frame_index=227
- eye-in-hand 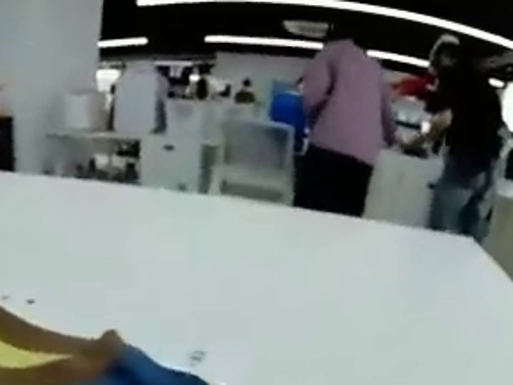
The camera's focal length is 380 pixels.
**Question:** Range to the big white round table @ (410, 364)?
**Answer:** 33 centimeters, roughly.

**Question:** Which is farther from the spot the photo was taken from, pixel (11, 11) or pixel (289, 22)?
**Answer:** Pixel (289, 22), I'd say.

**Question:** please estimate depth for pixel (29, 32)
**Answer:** About 227 centimeters from the camera.

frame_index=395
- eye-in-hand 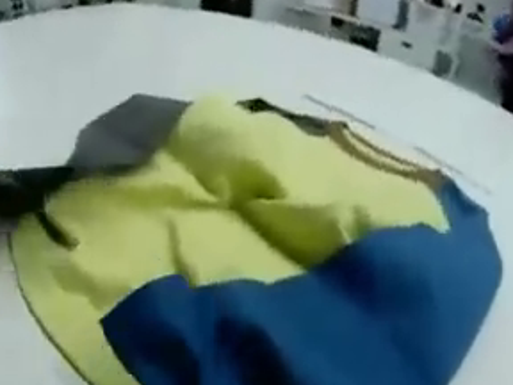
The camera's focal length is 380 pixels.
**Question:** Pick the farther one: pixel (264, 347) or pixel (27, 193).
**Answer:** Pixel (27, 193) is the farther one.

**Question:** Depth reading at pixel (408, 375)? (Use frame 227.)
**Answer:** Looks like 31 centimeters.

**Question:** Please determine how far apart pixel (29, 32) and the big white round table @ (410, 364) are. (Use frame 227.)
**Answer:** They're about 299 centimeters apart.

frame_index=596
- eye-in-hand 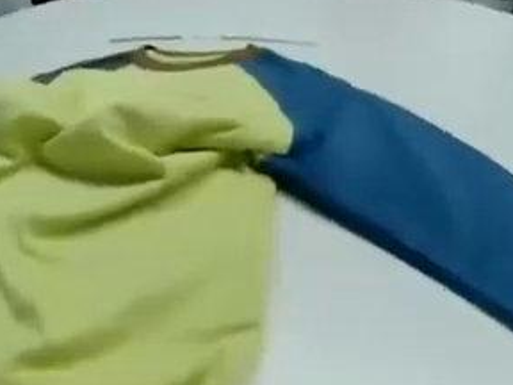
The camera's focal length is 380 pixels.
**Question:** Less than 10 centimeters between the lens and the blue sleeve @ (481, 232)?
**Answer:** No

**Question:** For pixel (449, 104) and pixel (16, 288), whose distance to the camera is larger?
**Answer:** It would be pixel (449, 104).

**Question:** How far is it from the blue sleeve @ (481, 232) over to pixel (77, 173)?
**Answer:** Straight line: 23 centimeters.

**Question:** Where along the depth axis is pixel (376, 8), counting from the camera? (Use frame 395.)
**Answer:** Pixel (376, 8) sits about 221 centimeters away.

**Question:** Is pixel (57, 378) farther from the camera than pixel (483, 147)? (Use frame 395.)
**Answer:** No

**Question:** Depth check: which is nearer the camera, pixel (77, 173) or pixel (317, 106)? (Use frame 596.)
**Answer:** It looks like pixel (77, 173) is nearer.

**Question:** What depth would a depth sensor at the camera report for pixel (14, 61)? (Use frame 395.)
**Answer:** It's about 60 centimeters away.

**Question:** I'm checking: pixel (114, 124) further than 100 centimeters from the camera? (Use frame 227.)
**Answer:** Yes

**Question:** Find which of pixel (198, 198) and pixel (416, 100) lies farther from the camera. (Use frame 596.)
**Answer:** The more distant is pixel (416, 100).

